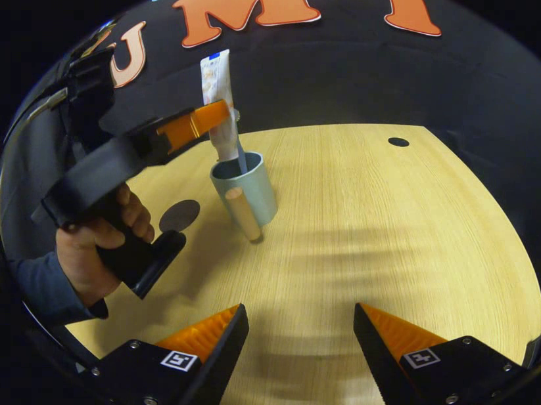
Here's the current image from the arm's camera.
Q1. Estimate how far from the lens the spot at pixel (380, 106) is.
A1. ~0.468 m.

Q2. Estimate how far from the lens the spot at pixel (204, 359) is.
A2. ~0.071 m.

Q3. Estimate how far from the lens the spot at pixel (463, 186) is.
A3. ~0.271 m.

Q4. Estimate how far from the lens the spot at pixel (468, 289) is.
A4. ~0.147 m.

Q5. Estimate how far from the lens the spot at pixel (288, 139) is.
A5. ~0.517 m.

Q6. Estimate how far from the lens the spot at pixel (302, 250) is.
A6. ~0.251 m.

